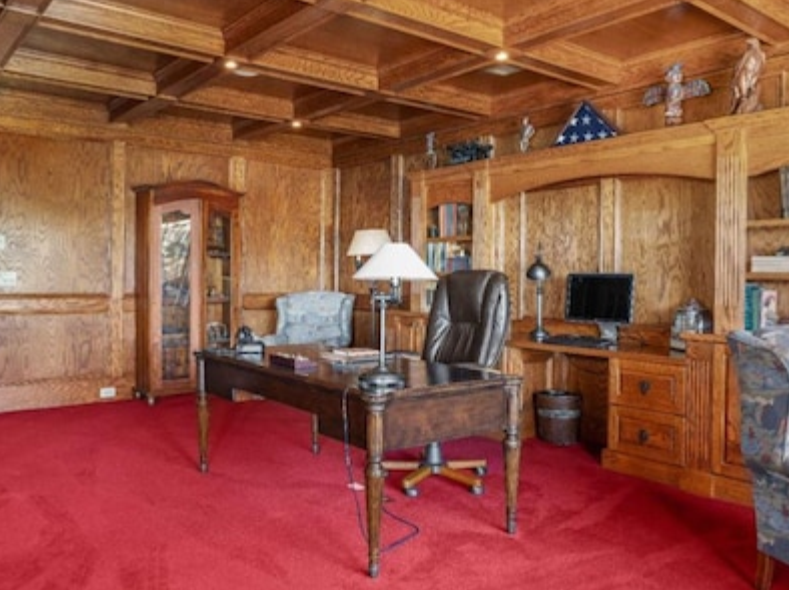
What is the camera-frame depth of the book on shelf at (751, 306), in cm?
381.2
